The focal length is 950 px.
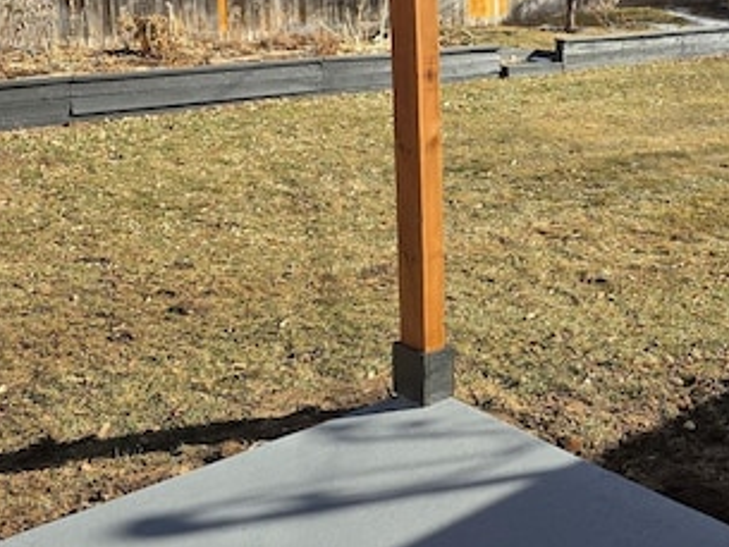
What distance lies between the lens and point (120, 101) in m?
8.10

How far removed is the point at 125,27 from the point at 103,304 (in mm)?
6847

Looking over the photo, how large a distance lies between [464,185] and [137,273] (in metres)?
2.20

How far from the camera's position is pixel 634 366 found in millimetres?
3411

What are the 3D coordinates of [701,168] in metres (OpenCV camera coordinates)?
(2.30, -0.71, 6.22)

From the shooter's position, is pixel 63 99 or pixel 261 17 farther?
pixel 261 17

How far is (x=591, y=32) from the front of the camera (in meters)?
13.2

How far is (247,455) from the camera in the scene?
2903mm

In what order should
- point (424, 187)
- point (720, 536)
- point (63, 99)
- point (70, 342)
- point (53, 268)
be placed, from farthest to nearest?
1. point (63, 99)
2. point (53, 268)
3. point (70, 342)
4. point (424, 187)
5. point (720, 536)

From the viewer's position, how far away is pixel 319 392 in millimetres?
3353

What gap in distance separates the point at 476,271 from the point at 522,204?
1.19 m

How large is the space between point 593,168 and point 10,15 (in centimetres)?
636

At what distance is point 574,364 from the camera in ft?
11.4

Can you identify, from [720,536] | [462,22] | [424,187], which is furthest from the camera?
[462,22]

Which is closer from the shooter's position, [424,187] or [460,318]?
[424,187]

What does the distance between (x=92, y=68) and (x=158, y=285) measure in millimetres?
5831

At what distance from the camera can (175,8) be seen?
10.6 metres

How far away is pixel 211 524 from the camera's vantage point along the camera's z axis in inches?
101

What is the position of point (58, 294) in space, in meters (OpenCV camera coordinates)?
(-1.30, 0.08, 4.37)

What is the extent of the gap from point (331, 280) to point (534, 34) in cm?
967

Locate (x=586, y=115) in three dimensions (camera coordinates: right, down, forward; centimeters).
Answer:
(195, -138, 808)

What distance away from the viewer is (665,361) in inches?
135

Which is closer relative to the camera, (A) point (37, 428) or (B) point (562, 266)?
(A) point (37, 428)
